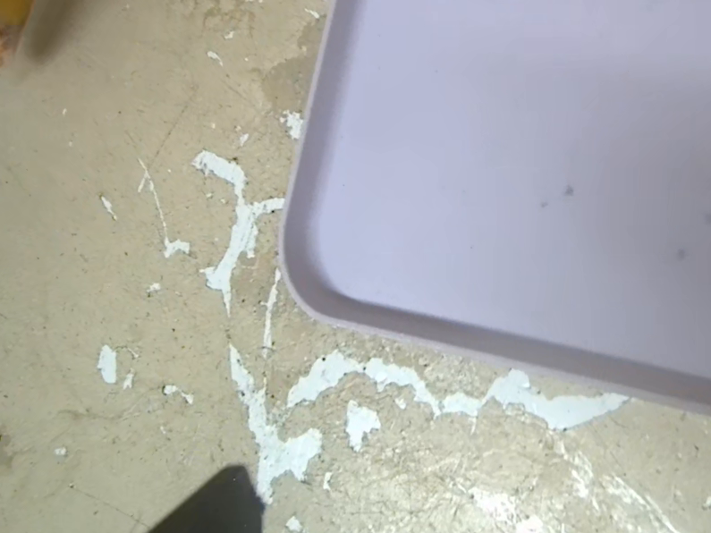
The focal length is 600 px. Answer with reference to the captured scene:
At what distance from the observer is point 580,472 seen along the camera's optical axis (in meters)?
0.204

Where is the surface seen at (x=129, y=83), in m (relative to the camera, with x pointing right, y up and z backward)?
(-0.113, 0.093, -0.361)

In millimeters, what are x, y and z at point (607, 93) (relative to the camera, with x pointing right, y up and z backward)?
(91, 58, -202)

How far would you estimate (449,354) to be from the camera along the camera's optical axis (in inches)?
9.32

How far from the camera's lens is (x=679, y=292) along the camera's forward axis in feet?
0.600

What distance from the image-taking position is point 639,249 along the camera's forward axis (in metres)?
0.192

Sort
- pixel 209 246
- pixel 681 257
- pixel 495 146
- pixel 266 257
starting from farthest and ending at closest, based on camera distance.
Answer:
pixel 209 246 > pixel 266 257 > pixel 495 146 > pixel 681 257

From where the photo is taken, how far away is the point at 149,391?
1.067ft

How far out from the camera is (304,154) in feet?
0.889

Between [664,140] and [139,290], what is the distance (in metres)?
0.255

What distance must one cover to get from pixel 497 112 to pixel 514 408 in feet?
0.340

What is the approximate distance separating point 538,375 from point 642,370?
0.035m

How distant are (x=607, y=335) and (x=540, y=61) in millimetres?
101

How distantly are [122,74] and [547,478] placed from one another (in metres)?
0.293

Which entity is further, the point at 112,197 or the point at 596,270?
the point at 112,197

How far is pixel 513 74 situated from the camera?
0.739 feet

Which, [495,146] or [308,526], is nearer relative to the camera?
[495,146]

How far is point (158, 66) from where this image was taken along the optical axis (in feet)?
1.149

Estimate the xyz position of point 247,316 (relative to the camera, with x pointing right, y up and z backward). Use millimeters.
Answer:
(-42, -18, -297)

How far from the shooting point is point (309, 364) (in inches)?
10.82

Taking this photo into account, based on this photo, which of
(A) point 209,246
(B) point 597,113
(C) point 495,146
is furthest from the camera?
(A) point 209,246

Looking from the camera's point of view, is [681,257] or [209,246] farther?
[209,246]
